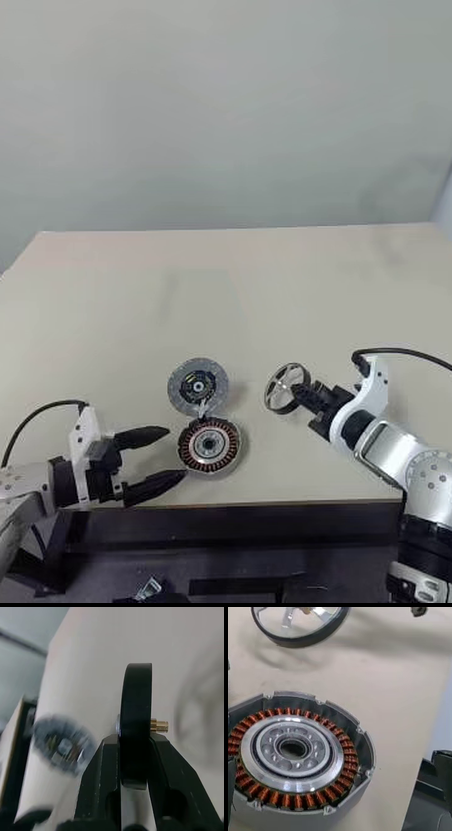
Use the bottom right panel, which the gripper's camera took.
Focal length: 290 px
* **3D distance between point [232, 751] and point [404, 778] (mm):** 108
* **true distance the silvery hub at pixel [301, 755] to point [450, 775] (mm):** 76
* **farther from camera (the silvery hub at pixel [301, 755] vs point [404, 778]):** point [404, 778]
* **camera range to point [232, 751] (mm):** 135
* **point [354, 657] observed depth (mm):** 269
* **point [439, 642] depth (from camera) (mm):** 330
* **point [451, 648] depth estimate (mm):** 327
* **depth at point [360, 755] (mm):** 163
